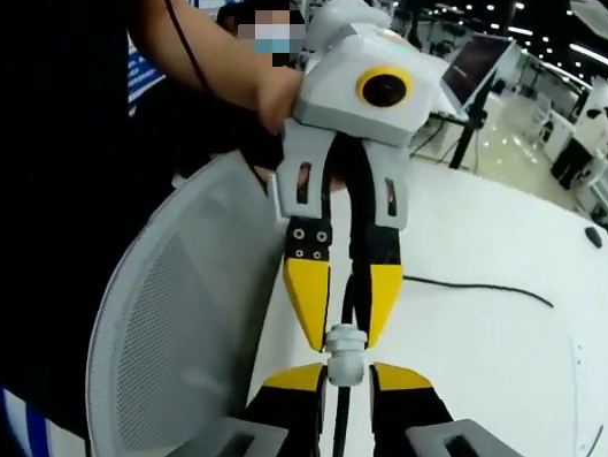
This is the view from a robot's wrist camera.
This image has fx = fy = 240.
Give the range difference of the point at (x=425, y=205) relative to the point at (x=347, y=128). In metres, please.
Around 0.311 meters.

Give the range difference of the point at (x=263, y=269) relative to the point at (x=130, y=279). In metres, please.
Around 0.164 meters.

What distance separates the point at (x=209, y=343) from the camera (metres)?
Around 0.276 meters.

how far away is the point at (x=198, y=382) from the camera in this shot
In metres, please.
Around 0.246 meters.

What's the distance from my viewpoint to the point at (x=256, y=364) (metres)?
Around 0.273 meters.

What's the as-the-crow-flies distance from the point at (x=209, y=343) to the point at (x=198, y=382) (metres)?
Around 0.057 meters.

